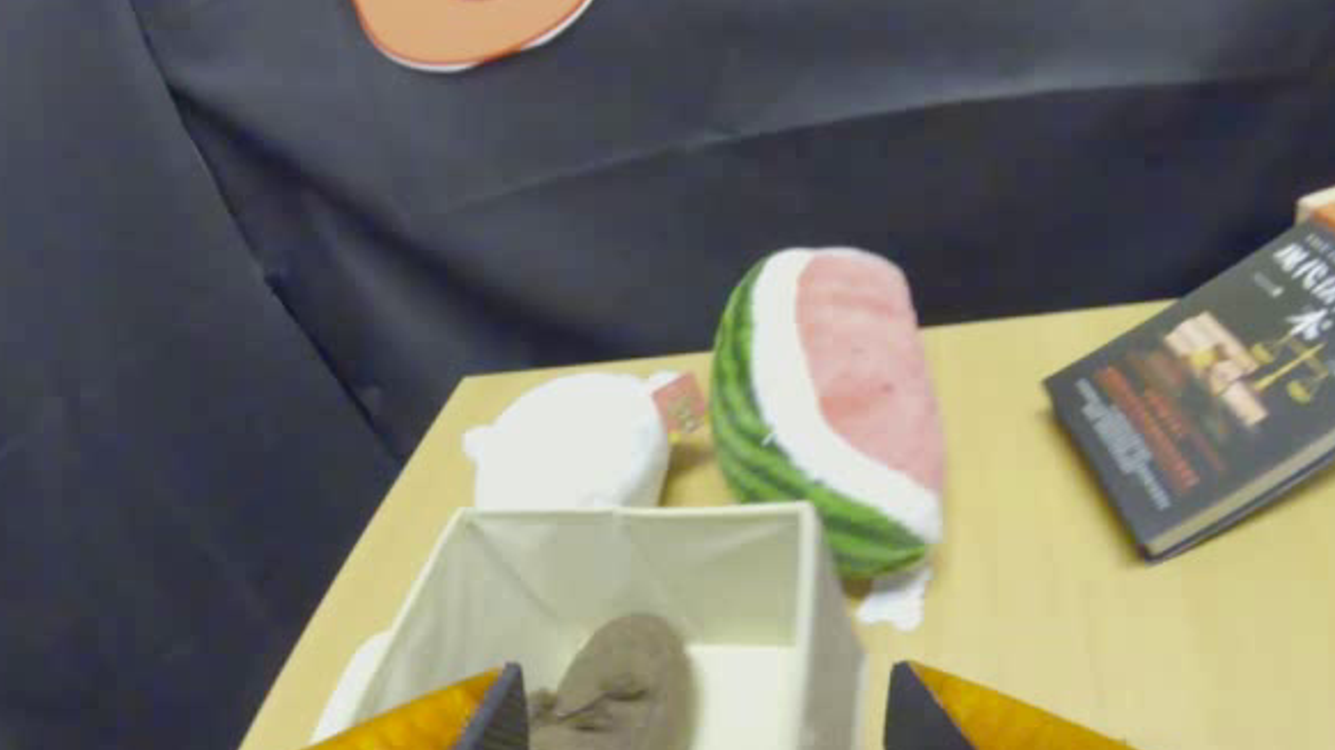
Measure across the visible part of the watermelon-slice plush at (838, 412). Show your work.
Real span ≈ 13.6 cm
Opposite edges: (712, 412), (937, 412)
Apparent span = 937 - 712 = 225 px
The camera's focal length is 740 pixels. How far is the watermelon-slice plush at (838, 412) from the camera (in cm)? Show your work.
Depth = focal length * real span / apparent span = 740 * 13.6 / 225 = 44.7 cm
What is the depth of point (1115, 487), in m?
0.409
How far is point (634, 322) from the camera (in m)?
0.826
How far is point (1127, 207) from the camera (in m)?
0.655
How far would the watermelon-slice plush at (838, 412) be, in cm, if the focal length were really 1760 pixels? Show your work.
Depth = focal length * real span / apparent span = 1760 * 13.6 / 225 = 106.4 cm
